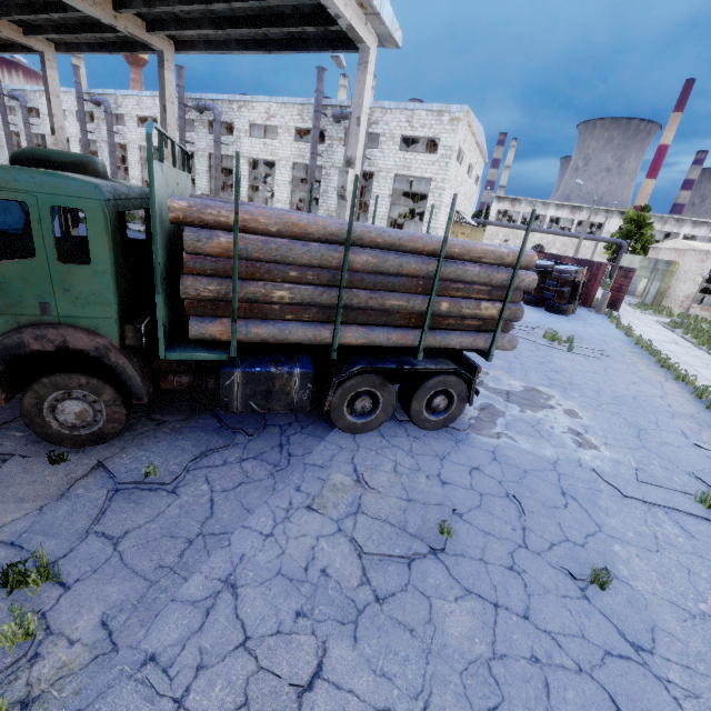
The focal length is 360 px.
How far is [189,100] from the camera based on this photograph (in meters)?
31.6

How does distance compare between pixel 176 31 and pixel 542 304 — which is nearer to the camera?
pixel 176 31

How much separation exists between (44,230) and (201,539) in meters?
4.00

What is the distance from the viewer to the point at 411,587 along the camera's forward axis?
402cm

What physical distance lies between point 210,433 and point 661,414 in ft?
36.9

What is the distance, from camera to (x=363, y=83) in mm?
9117

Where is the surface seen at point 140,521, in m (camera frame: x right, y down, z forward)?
(-2.59, 2.00, 4.29)

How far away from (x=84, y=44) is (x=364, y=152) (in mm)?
17242

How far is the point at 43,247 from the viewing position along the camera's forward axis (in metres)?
4.13

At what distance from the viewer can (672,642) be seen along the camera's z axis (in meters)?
3.86

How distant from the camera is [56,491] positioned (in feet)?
14.7

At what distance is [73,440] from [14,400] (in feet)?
6.33

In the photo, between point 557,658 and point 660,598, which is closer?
point 557,658

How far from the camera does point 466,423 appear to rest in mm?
7250

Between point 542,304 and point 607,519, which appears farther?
point 542,304

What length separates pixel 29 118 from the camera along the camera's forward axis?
1587 inches

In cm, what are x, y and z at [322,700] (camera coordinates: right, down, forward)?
(-27, 289, 298)

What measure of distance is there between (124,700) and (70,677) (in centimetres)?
53

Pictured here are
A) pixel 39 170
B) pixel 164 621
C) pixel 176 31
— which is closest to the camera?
pixel 164 621

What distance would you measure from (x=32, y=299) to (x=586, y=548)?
7857mm

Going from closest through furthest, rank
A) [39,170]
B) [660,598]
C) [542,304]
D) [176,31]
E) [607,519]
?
[39,170] → [660,598] → [607,519] → [176,31] → [542,304]

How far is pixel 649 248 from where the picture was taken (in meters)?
39.6

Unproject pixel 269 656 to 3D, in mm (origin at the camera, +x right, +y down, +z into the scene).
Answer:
(-772, 2694, 3188)
